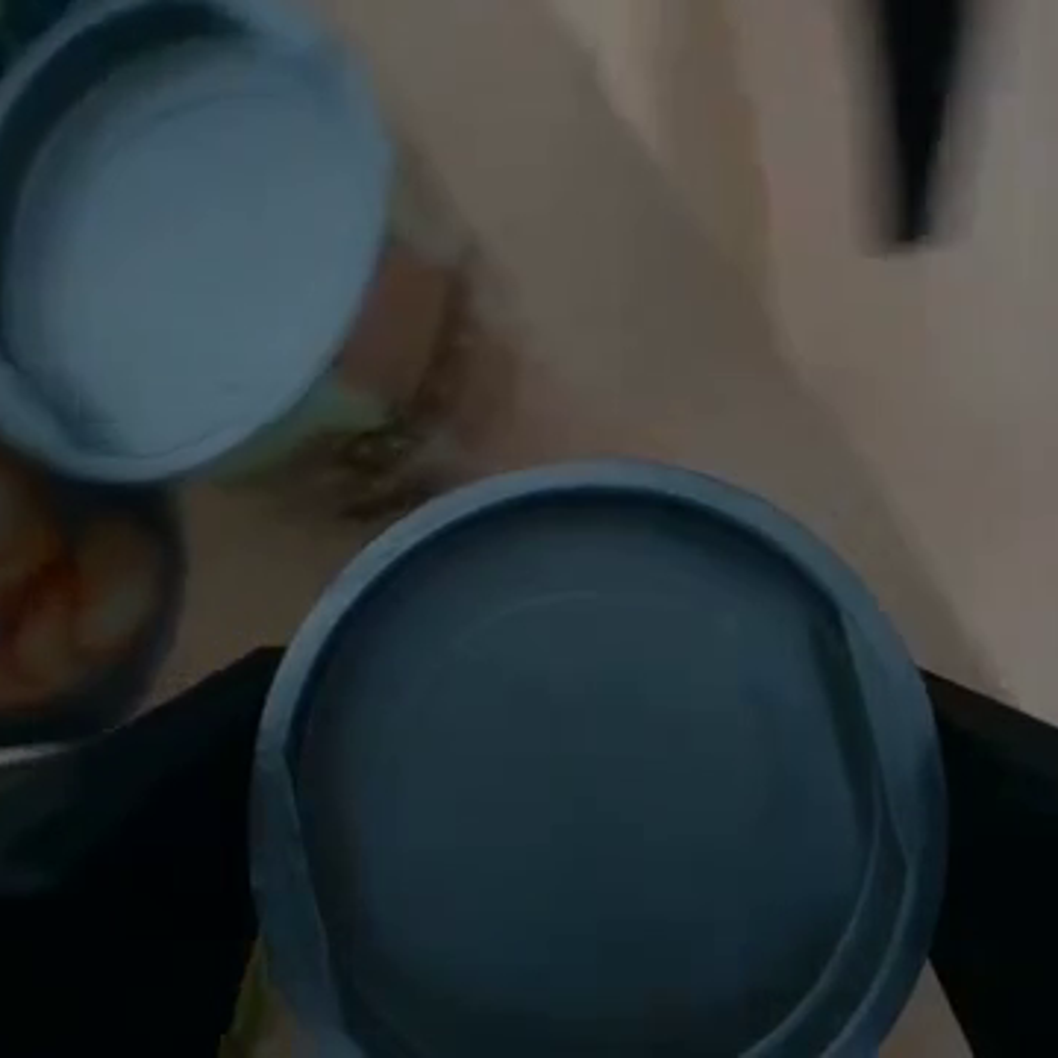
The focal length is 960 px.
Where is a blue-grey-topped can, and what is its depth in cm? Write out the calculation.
Pixel: (603, 792)
Edges: (257, 759), (936, 759)
Apparent span = 936 − 257 = 679 px
True span ≈ 6.3 cm
Distance = focal length × true span / apparent span = 960 × 6.3 / 679 = 8.9 cm
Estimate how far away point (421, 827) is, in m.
0.091
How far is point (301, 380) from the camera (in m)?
0.113
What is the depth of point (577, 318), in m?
0.162
